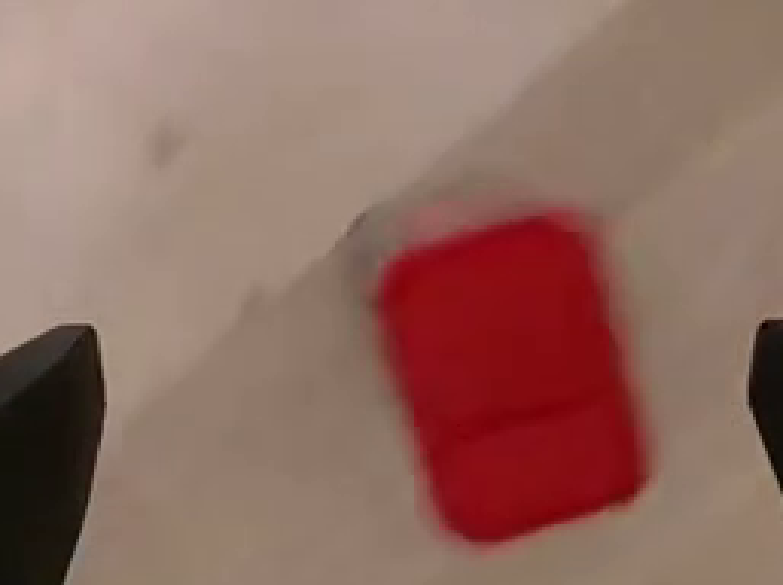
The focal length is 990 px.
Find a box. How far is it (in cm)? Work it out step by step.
Pixel: (510, 373)
Edge pixels: (470, 230), (557, 522)
Size in the image = sqrt((557 - 470)^2 + (522 - 230)^2) = 305 px
True size ≈ 6.5 cm
Distance = focal length * true size / size in the image = 990 * 6.5 / 305 = 21.1 cm
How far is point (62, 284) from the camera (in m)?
0.275
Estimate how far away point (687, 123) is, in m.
0.283
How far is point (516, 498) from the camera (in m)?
0.206
